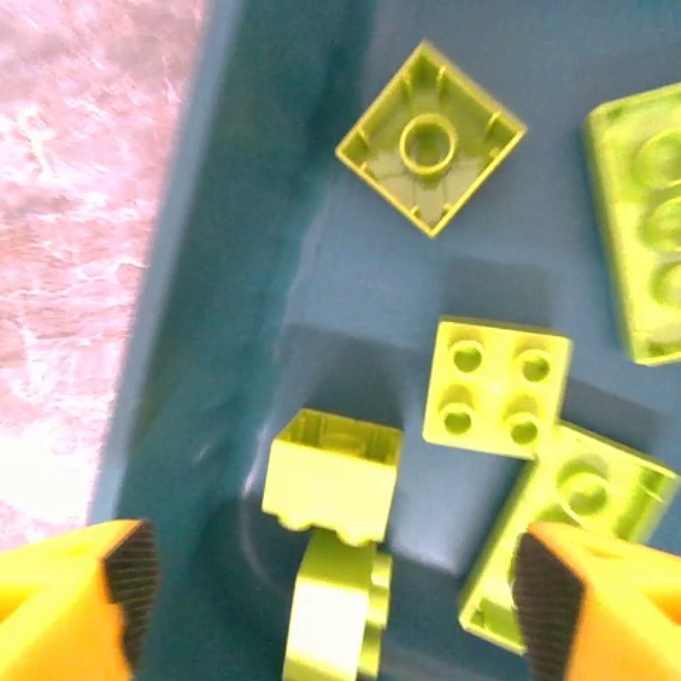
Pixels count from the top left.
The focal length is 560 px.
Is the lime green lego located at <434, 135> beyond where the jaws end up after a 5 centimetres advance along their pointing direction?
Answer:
yes
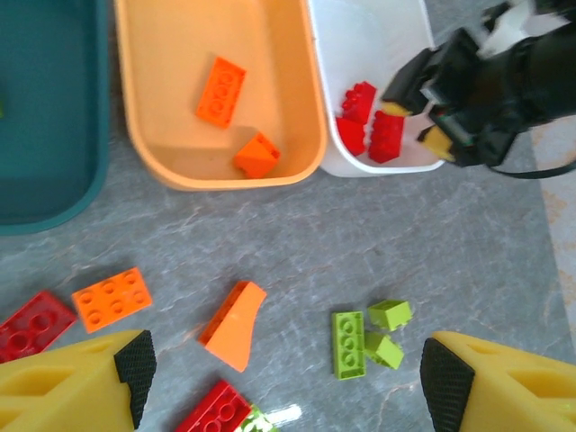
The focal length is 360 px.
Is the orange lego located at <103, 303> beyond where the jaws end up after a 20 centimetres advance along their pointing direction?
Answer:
no
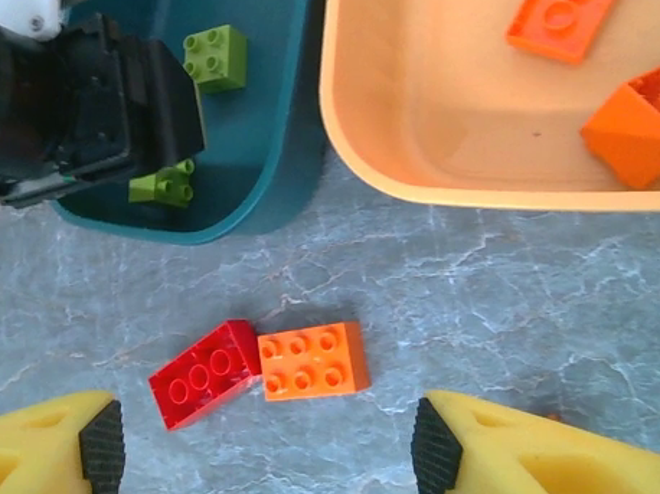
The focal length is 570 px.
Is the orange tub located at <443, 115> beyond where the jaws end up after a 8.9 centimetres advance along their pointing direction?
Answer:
yes
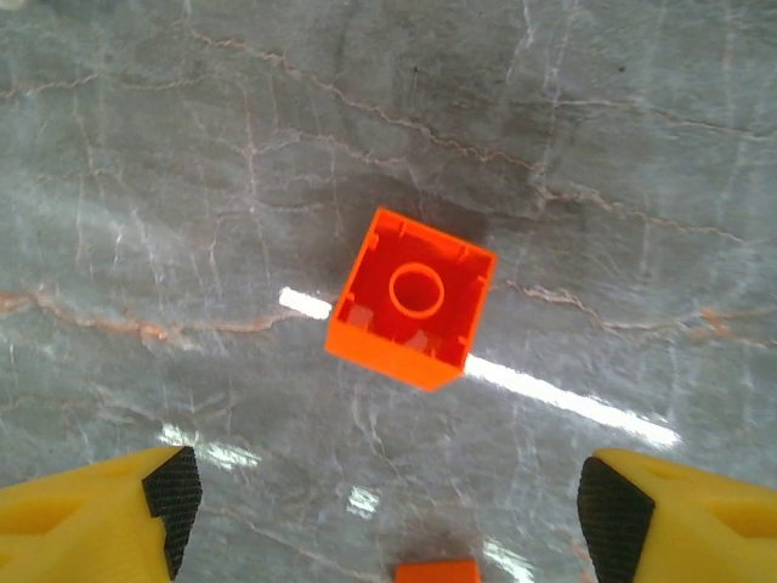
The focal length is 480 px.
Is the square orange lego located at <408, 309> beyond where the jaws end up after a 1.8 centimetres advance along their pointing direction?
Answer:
yes
